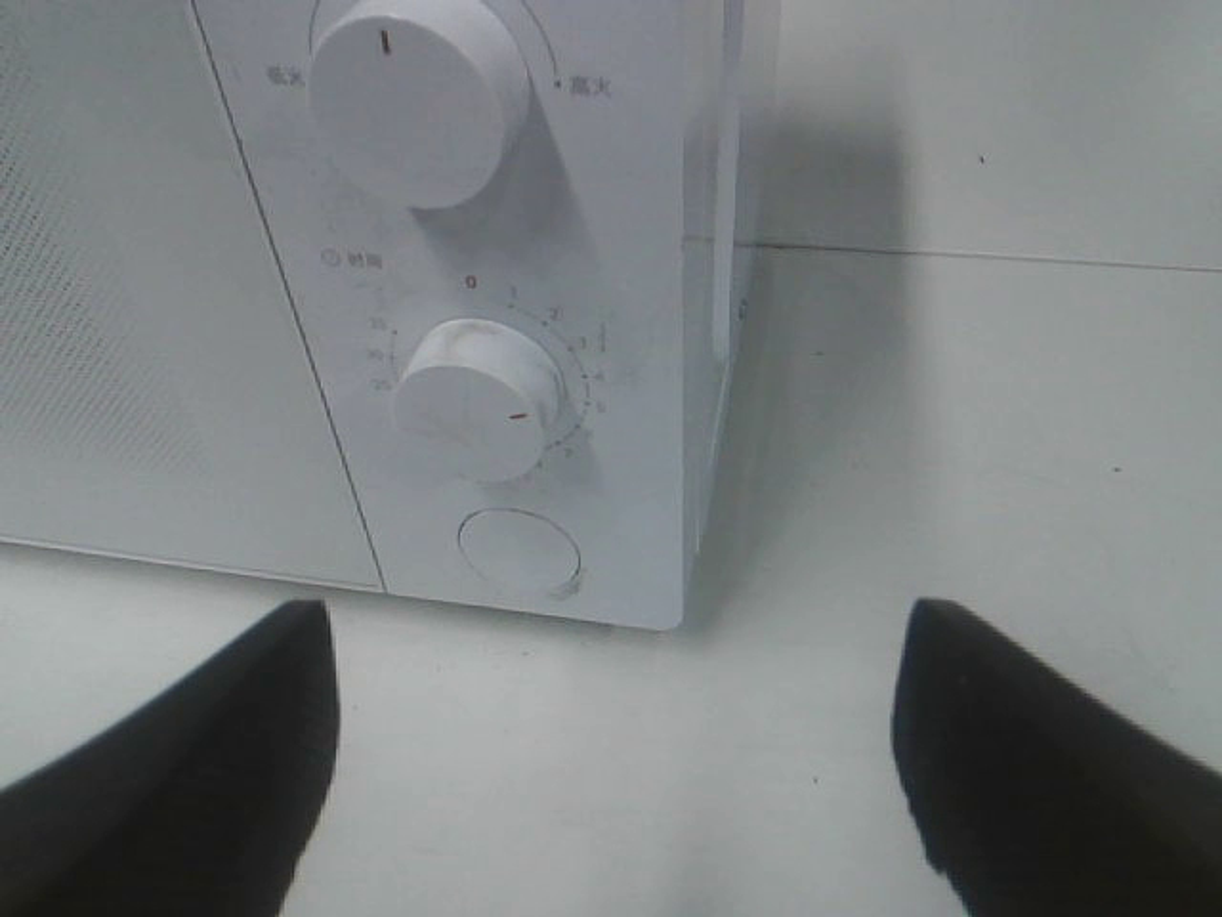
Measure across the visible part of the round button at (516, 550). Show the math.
Physical span ~ 3.6 cm
Edges: (459, 542), (580, 560)
Apparent span = sqrt((580 - 459)**2 + (560 - 542)**2) = 122 px
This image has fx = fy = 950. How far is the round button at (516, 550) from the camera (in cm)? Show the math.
Distance from the camera = focal length * physical span / apparent span = 950 * 3.6 / 122 = 28.0 cm
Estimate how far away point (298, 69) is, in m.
0.188
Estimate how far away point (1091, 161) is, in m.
0.534
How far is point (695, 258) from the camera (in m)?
0.220
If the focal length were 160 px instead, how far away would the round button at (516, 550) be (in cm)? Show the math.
Distance from the camera = focal length * physical span / apparent span = 160 * 3.6 / 122 = 4.7 cm
